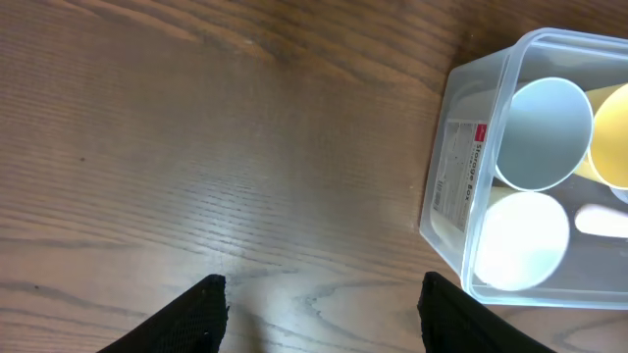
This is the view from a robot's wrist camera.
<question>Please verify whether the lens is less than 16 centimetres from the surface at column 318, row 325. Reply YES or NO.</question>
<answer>NO</answer>
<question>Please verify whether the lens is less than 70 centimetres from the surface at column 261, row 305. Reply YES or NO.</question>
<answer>YES</answer>
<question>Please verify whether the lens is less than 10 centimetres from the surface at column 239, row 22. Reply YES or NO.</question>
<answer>NO</answer>
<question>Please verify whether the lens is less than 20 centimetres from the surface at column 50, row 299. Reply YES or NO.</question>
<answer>NO</answer>
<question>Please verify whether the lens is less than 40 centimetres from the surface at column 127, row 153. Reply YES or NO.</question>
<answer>YES</answer>
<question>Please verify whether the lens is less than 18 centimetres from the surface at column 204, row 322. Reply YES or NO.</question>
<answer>YES</answer>
